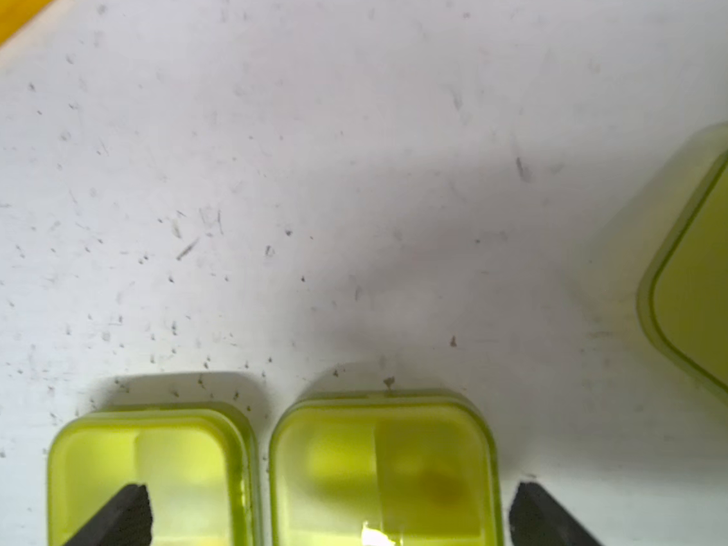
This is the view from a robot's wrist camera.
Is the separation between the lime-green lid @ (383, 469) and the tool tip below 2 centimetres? no
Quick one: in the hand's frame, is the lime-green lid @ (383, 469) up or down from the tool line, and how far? down 2.3 centimetres
